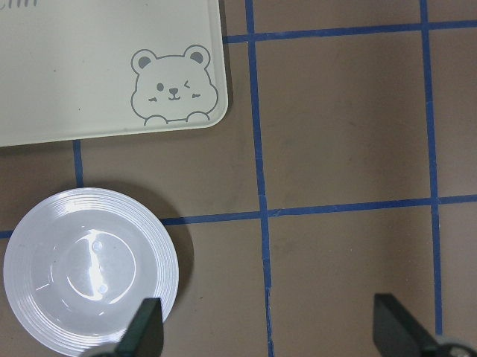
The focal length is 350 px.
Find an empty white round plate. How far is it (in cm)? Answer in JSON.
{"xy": [89, 272], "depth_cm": 47.0}
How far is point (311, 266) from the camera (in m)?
0.482
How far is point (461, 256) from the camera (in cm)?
48.5
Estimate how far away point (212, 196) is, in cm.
47.4
